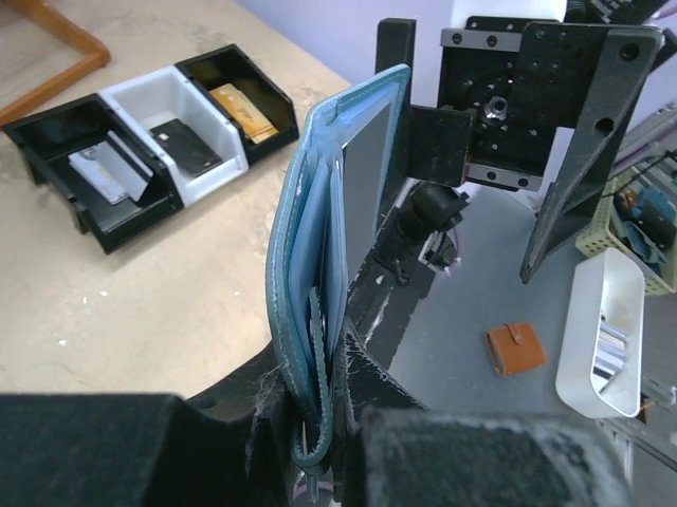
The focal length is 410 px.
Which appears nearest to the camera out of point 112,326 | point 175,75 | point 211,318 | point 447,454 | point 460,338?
point 447,454

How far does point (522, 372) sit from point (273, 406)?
0.735 metres

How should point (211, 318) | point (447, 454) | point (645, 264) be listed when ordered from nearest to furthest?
1. point (447, 454)
2. point (211, 318)
3. point (645, 264)

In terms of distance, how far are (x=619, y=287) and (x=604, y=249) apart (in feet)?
0.278

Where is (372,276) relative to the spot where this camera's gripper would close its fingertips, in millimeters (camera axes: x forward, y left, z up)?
(529, -56, -7)

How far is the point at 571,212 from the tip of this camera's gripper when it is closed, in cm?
16.3

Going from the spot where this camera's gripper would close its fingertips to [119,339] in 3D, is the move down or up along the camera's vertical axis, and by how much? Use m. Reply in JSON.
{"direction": "down", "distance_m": 0.076}

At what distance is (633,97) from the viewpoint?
18.5 centimetres

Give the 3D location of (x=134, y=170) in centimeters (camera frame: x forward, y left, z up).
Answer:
(55.6, 28.5, 11.8)

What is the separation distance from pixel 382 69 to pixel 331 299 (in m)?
0.180

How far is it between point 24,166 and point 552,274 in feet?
3.037

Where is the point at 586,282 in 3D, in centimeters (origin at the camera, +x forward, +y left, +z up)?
(81.8, -48.7, -5.1)

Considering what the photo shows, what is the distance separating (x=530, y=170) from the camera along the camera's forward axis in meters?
0.257

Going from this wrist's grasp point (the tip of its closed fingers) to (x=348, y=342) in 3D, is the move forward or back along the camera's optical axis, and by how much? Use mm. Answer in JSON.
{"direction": "back", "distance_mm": 32}

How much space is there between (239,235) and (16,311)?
284 millimetres

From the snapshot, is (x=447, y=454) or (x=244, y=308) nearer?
(x=447, y=454)

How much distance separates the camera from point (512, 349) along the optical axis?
69.7cm

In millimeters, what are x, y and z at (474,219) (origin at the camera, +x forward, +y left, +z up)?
(829, -263, 77)

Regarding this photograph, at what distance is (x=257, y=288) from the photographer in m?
0.595

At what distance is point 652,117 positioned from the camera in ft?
2.309

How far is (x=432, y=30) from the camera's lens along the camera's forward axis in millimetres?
762

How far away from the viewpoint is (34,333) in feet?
1.530

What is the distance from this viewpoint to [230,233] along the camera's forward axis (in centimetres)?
61.4

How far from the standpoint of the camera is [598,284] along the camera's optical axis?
2.574 feet

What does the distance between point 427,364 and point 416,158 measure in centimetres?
44.4

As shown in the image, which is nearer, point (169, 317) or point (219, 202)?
point (169, 317)

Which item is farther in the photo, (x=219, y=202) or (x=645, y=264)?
(x=645, y=264)
